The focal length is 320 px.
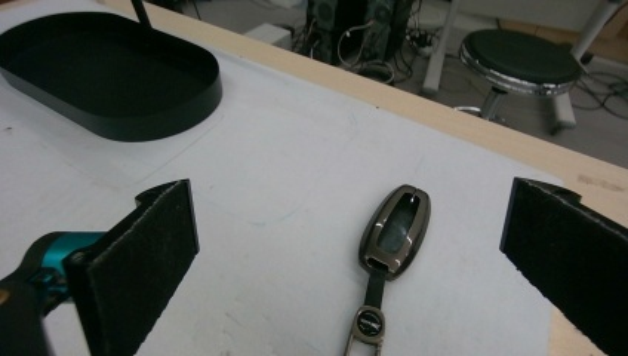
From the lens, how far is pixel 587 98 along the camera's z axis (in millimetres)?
1587

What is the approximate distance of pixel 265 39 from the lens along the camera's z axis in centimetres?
155.9

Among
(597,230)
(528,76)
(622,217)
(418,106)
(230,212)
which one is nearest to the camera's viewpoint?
(597,230)

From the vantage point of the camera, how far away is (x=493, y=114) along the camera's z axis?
108.7 centimetres

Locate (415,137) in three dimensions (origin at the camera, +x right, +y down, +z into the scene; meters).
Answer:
(0.106, -0.042, 0.335)

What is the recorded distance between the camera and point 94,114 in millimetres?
293

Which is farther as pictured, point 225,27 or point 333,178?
point 225,27

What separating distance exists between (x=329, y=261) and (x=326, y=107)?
189mm

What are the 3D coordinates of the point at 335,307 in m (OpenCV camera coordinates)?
(0.015, 0.087, 0.215)

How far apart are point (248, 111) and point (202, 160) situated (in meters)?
0.084

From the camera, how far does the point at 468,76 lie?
1.688m

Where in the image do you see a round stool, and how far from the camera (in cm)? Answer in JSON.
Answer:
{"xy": [517, 63], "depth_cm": 85.8}

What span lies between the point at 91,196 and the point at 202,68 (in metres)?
0.200

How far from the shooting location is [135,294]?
2.41 inches

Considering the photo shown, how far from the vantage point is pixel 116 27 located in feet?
1.448

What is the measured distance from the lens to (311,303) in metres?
0.216

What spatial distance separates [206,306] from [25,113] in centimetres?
30.4

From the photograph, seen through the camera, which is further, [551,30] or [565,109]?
[551,30]
